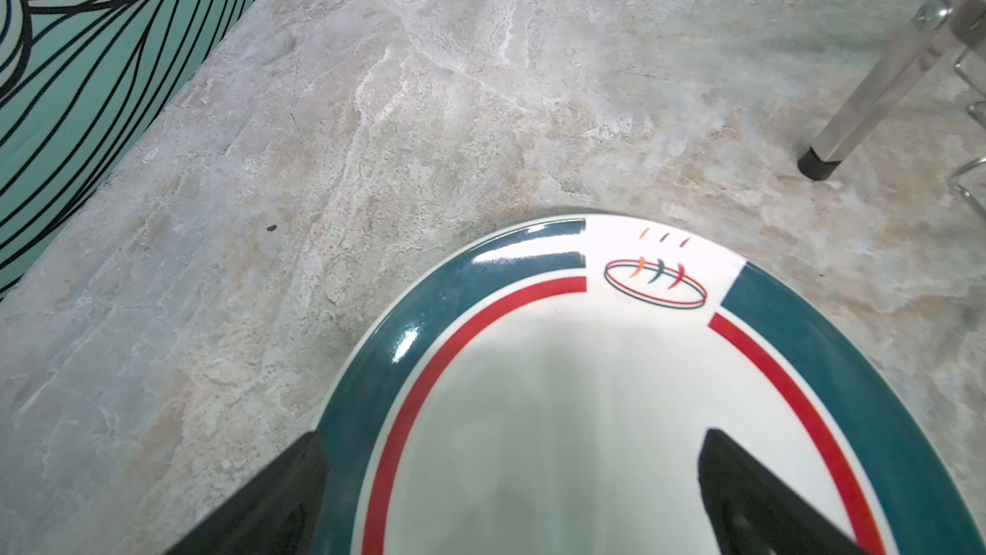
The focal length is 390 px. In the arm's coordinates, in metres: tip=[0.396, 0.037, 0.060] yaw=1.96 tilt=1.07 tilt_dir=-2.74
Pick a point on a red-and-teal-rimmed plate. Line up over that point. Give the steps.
Red-and-teal-rimmed plate: at (533, 390)
Where the gripper would land: (513, 465)
Gap right in the image ≈ 0.007 m
Gap up in the image ≈ 0.023 m
Image right, in the arm's axes = (cos(yaw), sin(yaw)) = (cos(1.96), sin(1.96)) = (-0.379, 0.925)
Image up, in the arm's axes = (-sin(yaw), cos(yaw)) = (-0.925, -0.379)
Move = gap right × image right + gap up × image up = 0.007 × (-0.379, 0.925) + 0.023 × (-0.925, -0.379) = (-0.024, -0.002) m
New position = tip + move = (0.396, 0.037) + (-0.024, -0.002) = (0.372, 0.035) m
Distance to move = √((-0.024)² + (-0.002)²) = 0.024 m
Lined up before moving (within 0.02 m)? 0.024 ≥ 0.02, so no
